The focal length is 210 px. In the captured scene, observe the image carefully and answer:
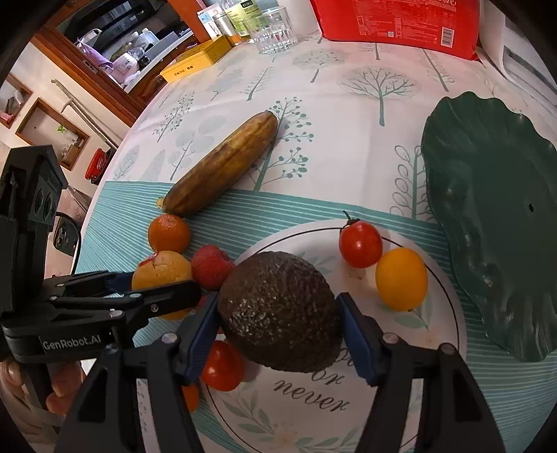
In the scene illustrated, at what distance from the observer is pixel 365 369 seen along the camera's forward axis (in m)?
0.067

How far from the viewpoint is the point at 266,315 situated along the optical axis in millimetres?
96

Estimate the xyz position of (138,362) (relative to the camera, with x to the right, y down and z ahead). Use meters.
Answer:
(-0.056, 0.049, 0.060)

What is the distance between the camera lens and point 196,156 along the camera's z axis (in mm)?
226

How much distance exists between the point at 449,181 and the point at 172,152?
0.312 m

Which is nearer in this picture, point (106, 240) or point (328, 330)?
point (328, 330)

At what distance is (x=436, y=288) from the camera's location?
0.358 ft

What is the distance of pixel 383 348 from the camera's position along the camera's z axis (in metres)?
0.069

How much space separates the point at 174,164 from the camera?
0.238m

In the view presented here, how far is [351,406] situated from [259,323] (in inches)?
3.59

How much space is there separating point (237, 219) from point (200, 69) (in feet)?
1.485

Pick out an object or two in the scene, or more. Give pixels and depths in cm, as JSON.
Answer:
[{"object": "avocado", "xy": [278, 310], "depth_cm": 9.6}, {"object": "printed plate", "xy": [438, 322], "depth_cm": 10.2}]

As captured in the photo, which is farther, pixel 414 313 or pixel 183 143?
pixel 183 143

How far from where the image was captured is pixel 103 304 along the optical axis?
0.081 meters

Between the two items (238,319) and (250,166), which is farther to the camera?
(250,166)

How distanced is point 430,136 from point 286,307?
15.3 centimetres

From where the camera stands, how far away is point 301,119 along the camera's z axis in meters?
0.189

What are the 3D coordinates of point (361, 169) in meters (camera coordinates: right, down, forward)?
(0.065, -0.055, 0.152)
